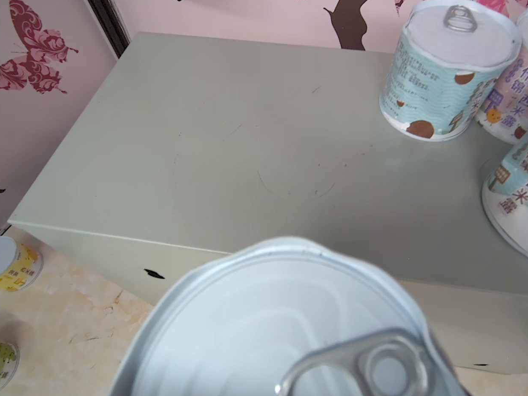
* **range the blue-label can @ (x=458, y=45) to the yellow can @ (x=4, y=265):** 67.8 cm
